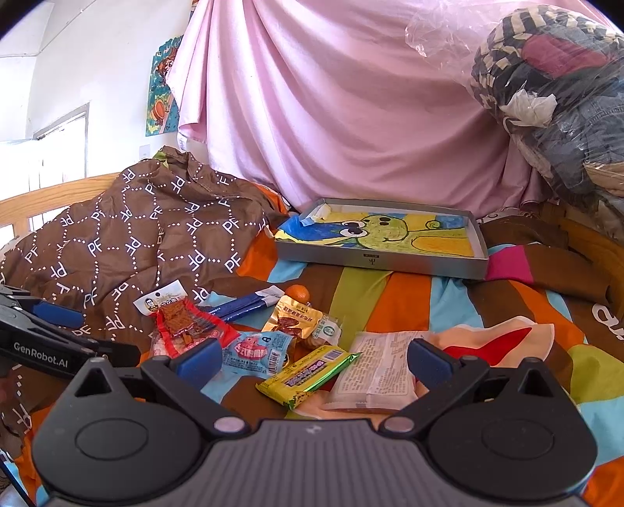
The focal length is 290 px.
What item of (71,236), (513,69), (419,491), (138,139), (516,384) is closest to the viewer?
(419,491)

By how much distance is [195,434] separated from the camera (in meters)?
0.050

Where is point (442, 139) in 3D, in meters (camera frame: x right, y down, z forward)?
(0.284, -0.294, 0.551)

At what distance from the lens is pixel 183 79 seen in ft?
2.068

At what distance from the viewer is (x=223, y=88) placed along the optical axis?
63.8cm

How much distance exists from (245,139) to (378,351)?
0.608 meters

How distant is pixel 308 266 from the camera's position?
1.592 ft

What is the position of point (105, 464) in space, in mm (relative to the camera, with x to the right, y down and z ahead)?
(-40, 36, 34)

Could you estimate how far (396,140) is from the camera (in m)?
0.592

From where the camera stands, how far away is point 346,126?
0.612 m

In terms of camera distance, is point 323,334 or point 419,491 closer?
point 419,491

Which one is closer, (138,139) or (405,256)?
(405,256)

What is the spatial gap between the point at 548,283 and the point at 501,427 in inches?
15.25

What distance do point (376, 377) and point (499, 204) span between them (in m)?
0.516

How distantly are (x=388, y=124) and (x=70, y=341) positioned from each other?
2.245 ft

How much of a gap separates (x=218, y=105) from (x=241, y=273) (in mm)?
486

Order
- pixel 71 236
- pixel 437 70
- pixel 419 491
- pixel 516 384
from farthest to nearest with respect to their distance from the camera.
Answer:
1. pixel 437 70
2. pixel 71 236
3. pixel 516 384
4. pixel 419 491

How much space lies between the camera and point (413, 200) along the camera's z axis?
0.603 meters

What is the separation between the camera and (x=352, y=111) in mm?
603

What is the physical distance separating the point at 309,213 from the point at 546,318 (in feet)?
1.618

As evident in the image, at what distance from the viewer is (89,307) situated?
0.336 m

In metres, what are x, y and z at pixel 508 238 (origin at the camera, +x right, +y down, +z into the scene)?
(0.325, -0.055, 0.406)

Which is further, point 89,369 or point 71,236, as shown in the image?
point 71,236
